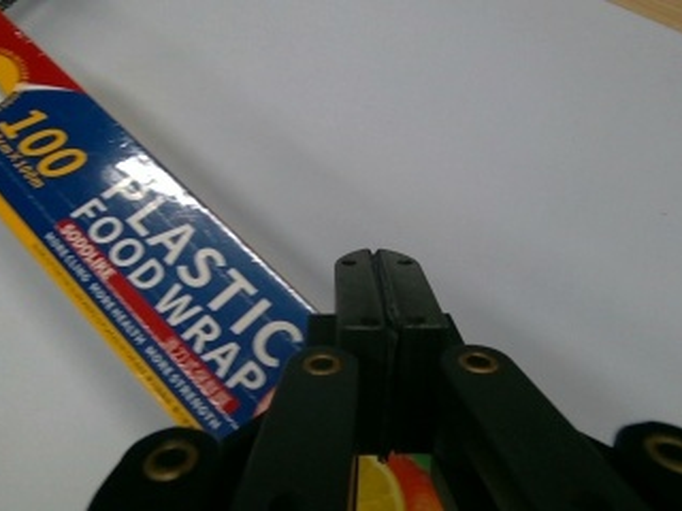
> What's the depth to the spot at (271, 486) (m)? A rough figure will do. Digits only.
0.05
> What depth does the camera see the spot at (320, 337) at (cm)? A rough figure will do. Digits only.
9
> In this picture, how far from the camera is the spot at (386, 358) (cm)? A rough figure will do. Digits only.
8
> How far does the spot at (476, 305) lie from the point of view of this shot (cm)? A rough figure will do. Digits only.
20
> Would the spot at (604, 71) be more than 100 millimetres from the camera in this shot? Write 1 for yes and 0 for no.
1
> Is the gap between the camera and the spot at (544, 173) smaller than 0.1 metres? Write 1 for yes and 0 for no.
0
